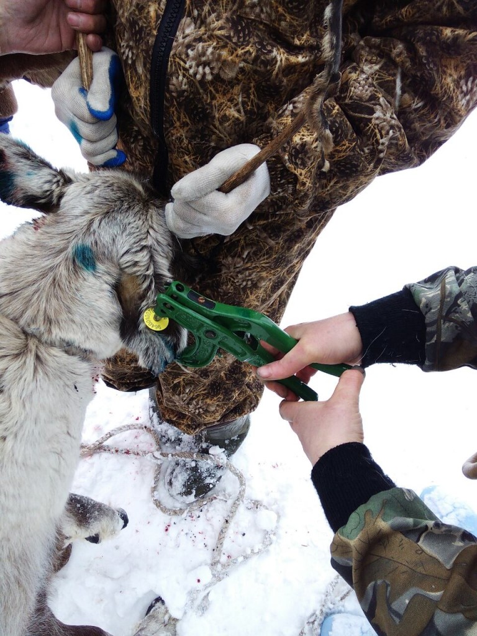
- Is point column 390, row 427 at a shallower depth than the black sleeve cuff at column 347, row 481? (Y/N)
- N
- Depth of the white knit glove at column 92, row 108 from the viewer? A rough figure will do.
- around 22in
- Using depth, how far is the white knit glove at column 92, row 108 from the rubber boot at column 197, row 471? A rough figure will do.
- around 31in
- How far off is the rubber boot from whoever took this picture? A rough figure will do.
- around 43in
- What's the camera depth reading for point column 20, row 545? A rough figure will do.
- around 23in
